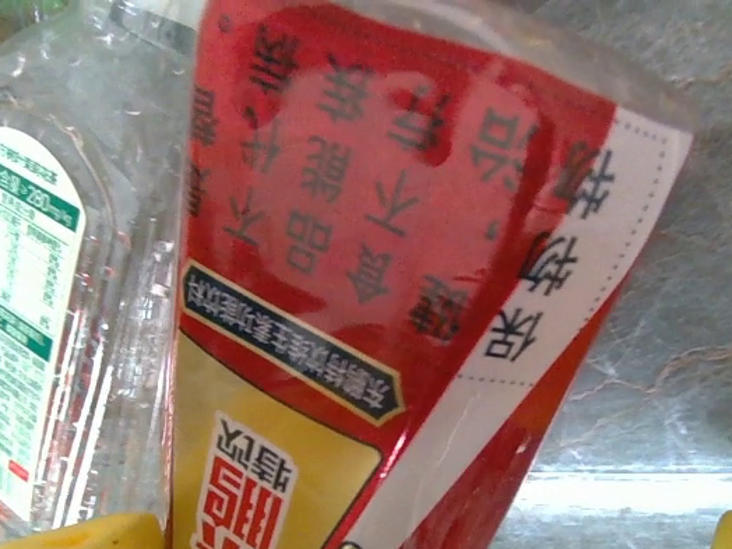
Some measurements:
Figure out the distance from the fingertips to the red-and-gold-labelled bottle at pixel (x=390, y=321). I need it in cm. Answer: 4.8 centimetres
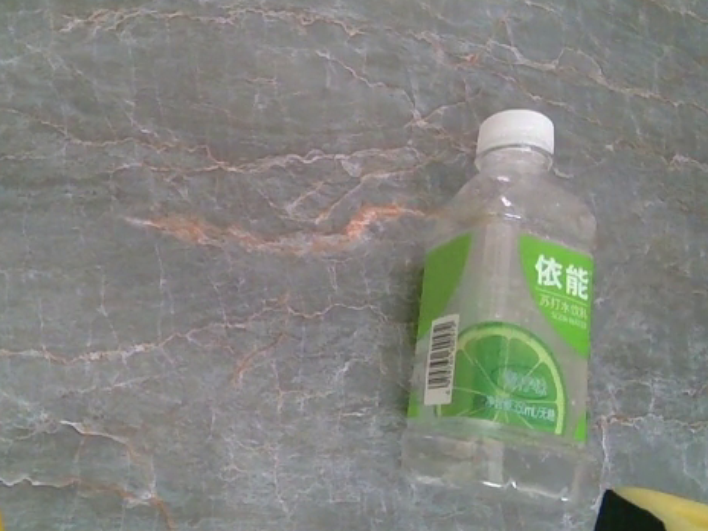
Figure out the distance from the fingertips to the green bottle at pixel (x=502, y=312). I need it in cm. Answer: 14.7 centimetres
